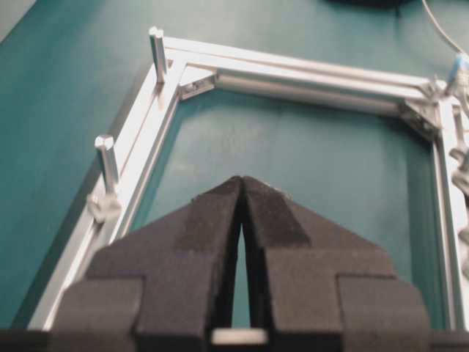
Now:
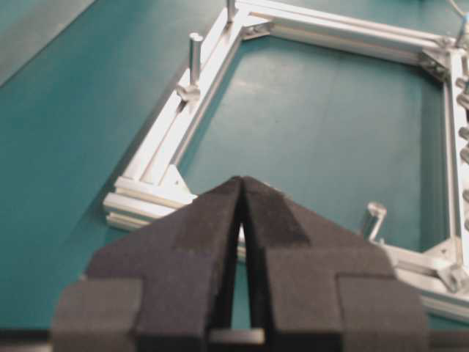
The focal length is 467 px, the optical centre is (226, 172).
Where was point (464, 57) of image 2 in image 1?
[457, 108]
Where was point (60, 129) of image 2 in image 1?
out of view
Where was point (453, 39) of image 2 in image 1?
[442, 85]
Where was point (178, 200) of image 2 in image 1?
out of view
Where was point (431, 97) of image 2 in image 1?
[419, 161]
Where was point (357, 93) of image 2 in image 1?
[327, 167]
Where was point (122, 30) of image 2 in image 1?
[28, 96]
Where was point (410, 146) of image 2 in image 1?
[398, 245]
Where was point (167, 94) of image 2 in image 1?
[84, 194]
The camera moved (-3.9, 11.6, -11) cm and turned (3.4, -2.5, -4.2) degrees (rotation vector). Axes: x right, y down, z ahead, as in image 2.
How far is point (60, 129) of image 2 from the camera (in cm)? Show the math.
Same point in image 1: out of view, so can't triangulate
Depth by eye ≈ 45.3 cm
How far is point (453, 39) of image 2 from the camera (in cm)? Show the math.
Same point in image 1: (442, 85)
Lens distortion: small
With the camera's turn undone = (442, 85) rotated by (-3.4, 2.5, 4.2) degrees = (470, 129)
Shift in y = 129 - 39 = 90 px
Pixels from centre = 129 - 172 = -43 px
Depth = (focal length × move down - pixels from centre × move ahead) / shift = (467 × 11.6 - (-43) × (-11)) / 90 = (5417.2 - 473) / 90 = 4944.2 / 90 = 54.9 cm
